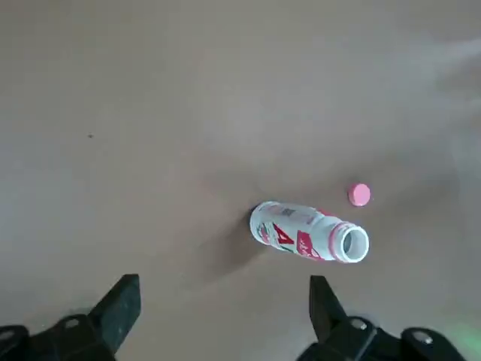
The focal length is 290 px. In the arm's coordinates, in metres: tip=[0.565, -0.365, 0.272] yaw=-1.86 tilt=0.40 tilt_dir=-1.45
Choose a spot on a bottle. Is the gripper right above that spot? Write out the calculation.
Bottle: pixel (303, 231)
Spot straight below the gripper: (168, 226)
Gap right in the picture ≈ 0.133 m
Gap up in the picture ≈ 0.003 m
Picture right, in the arm's axes = (cos(yaw), sin(yaw)) = (cos(-1.86), sin(-1.86)) = (-0.285, -0.958)
Picture up, in the arm's axes = (-sin(yaw), cos(yaw)) = (0.958, -0.285)
Move = gap right × picture right + gap up × picture up = 0.133 × (-0.285, -0.958) + 0.003 × (0.958, -0.285) = (-0.035, -0.128) m
Target = tip + move = (0.565, -0.365) + (-0.035, -0.128) = (0.530, -0.493) m
Distance to move = √((-0.035)² + (-0.128)²) = 0.133 m
Lined up (within 0.02 m)? 0.133 ≥ 0.02, so no
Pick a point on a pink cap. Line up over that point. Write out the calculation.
Pink cap: pixel (359, 192)
Spot straight below the gripper: (168, 226)
Gap right in the picture ≈ 0.334 m
Gap up in the picture ≈ 0.049 m
Picture right, in the arm's axes = (cos(yaw), sin(yaw)) = (cos(-1.86), sin(-1.86)) = (-0.285, -0.958)
Picture up, in the arm's axes = (-sin(yaw), cos(yaw)) = (0.958, -0.285)
Move = gap right × picture right + gap up × picture up = 0.334 × (-0.285, -0.958) + 0.049 × (0.958, -0.285) = (-0.048, -0.334) m
Target = tip + move = (0.565, -0.365) + (-0.048, -0.334) = (0.517, -0.699) m
Distance to move = √((-0.048)² + (-0.334)²) = 0.337 m
Lined up before the move (within 0.02 m)? 0.337 ≥ 0.02, so no
